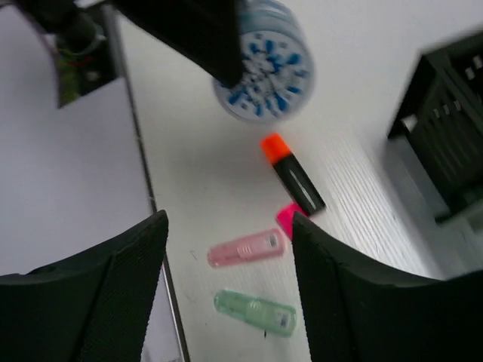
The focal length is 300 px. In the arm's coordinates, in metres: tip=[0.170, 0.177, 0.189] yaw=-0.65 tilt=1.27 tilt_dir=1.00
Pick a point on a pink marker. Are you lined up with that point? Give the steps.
Pink marker: at (262, 245)
Where the gripper would land if lowered straight down: (278, 261)
Offset right in the image ~ -0.015 m
Offset up in the image ~ 0.015 m
Image right, in the arm's axes = (cos(yaw), sin(yaw)) = (cos(-0.65), sin(-0.65)) = (0.796, -0.605)
Image up, in the arm's axes = (-sin(yaw), cos(yaw)) = (0.605, 0.796)
Move = offset right * image right + offset up * image up = -0.015 * (0.796, -0.605) + 0.015 * (0.605, 0.796) = (-0.003, 0.021) m
Target = tip + move = (0.170, 0.177) + (-0.003, 0.021) = (0.167, 0.198) m
Length of the move = sqrt((-0.003)**2 + 0.021**2) = 0.021 m
Lined up (within 0.02 m)? 0.021 >= 0.02, so no
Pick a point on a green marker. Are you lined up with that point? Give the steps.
Green marker: at (272, 317)
Where the gripper would land if lowered straight down: (278, 261)
Offset right in the image ~ -0.006 m
Offset up in the image ~ -0.053 m
Image right, in the arm's axes = (cos(yaw), sin(yaw)) = (cos(-0.65), sin(-0.65)) = (0.796, -0.605)
Image up, in the arm's axes = (-sin(yaw), cos(yaw)) = (0.605, 0.796)
Move = offset right * image right + offset up * image up = -0.006 * (0.796, -0.605) + (-0.053) * (0.605, 0.796) = (-0.037, -0.039) m
Target = tip + move = (0.170, 0.177) + (-0.037, -0.039) = (0.133, 0.138) m
Length of the move = sqrt((-0.037)**2 + (-0.039)**2) = 0.054 m
Lined up (within 0.02 m)? 0.054 >= 0.02, so no
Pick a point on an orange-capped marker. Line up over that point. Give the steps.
Orange-capped marker: at (297, 184)
Where the gripper would land if lowered straight down: (278, 261)
Offset right in the image ~ 0.026 m
Offset up in the image ~ 0.079 m
Image right, in the arm's axes = (cos(yaw), sin(yaw)) = (cos(-0.65), sin(-0.65)) = (0.796, -0.605)
Image up, in the arm's axes = (-sin(yaw), cos(yaw)) = (0.605, 0.796)
Move = offset right * image right + offset up * image up = 0.026 * (0.796, -0.605) + 0.079 * (0.605, 0.796) = (0.068, 0.047) m
Target = tip + move = (0.170, 0.177) + (0.068, 0.047) = (0.238, 0.224) m
Length of the move = sqrt(0.068**2 + 0.047**2) = 0.083 m
Lined up already (within 0.02 m)? 0.083 >= 0.02, so no
